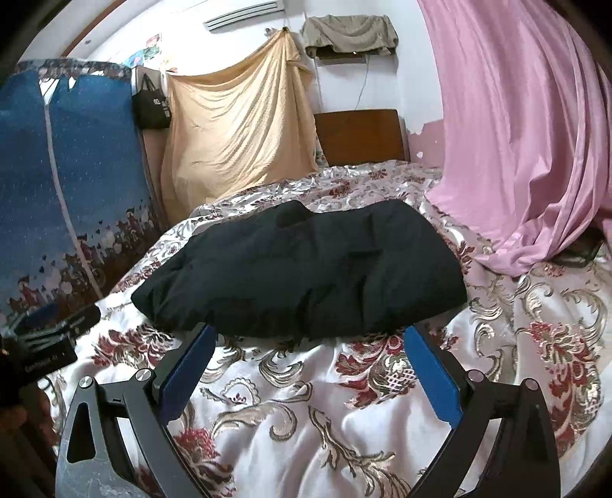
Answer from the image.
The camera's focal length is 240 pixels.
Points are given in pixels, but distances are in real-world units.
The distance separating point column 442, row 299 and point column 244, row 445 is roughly 10.3 in.
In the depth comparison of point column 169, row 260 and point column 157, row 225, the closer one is point column 169, row 260.
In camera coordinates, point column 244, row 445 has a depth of 5.3 in.
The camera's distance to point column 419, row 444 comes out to 4.5 in.
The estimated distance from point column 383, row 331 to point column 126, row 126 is 65.7 in.
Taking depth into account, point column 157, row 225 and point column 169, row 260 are 45.7 in apart.
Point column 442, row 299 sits 9.9 in from the camera.
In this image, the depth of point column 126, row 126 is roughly 37.8 in.
